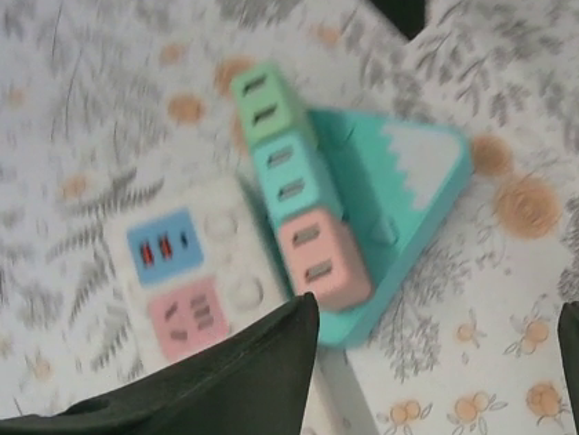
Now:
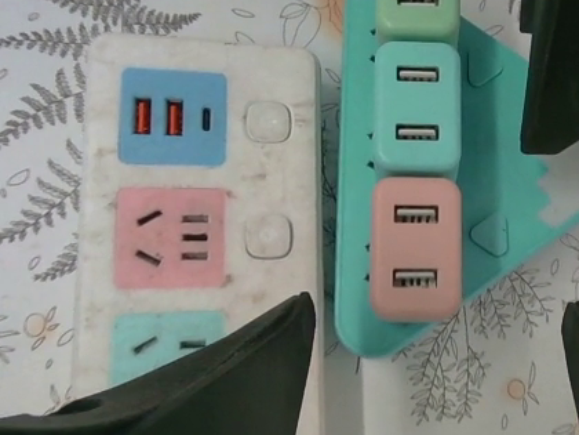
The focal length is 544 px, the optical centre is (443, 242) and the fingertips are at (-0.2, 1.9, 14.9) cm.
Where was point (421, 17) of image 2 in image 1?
[271, 123]
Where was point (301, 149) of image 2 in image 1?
[247, 233]
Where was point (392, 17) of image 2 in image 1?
[255, 132]
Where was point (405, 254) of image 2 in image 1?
[308, 261]
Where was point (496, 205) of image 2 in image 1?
[379, 212]
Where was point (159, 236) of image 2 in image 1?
[181, 320]
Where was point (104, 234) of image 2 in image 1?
[148, 332]
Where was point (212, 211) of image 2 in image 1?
[207, 292]
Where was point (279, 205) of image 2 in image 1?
[245, 271]
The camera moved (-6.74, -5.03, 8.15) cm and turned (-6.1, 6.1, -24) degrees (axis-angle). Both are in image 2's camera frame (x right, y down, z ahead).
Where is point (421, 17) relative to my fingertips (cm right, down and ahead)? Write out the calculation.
Match in image 1: (271, 123)
Lens distortion: small
Corrected for the turn = (271, 123) rotated by (6.1, -6.1, 24) degrees = (280, -21)
Disparity in x = 280 - 421 = -141 px
Pixels from centre = 280 - 443 = -163 px
Depth = (focal length · move right - pixels from centre · move ahead) / disparity = (544 · (-6.74) - (-163) · 8.15) / (-141) = (-3666.56 - (-1328.45)) / (-141) = -2338.11 / (-141) = 16.6 cm
Right of the camera = (x - centre x) · depth / focal length = (421 - 443) · 16.6 / 544 = -0.7 cm
Down from the camera = (y - centre y) · depth / focal length = (17 - 242) · 16.6 / 544 = -6.9 cm
Offset = (right, down, depth) - fingertips = (-0.7, -6.9, 16.6) - (-0.2, 1.9, 14.9) = (-0.5, -8.8, 1.7) cm
Between the fingers? no
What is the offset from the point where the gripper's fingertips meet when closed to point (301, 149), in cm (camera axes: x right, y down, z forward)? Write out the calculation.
Match in image 1: (247, 233)
Lens distortion: small
Corrected for the turn = (247, 233) rotated by (6.1, -6.1, 24) degrees = (211, 78)
Disparity in x = 211 - 301 = -90 px
Pixels from centre = 211 - 443 = -232 px
Depth = (focal length · move right - pixels from centre · move ahead) / disparity = (544 · (-6.74) - (-232) · 8.15) / (-90) = (-3666.56 - (-1890.8)) / (-90) = -1775.76 / (-90) = 19.7 cm
Right of the camera = (x - centre x) · depth / focal length = (301 - 443) · 19.7 / 544 = -5.1 cm
Down from the camera = (y - centre y) · depth / focal length = (149 - 242) · 19.7 / 544 = -3.4 cm
Offset = (right, down, depth) - fingertips = (-5.1, -3.4, 19.7) - (-0.2, 1.9, 14.9) = (-4.9, -5.3, 4.8) cm
Between the fingers? no
